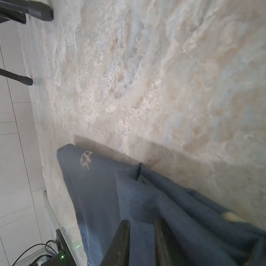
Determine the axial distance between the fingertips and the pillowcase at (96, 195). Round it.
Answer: 7 cm or so.
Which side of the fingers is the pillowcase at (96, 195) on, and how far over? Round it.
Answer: 6 cm left, more or less.
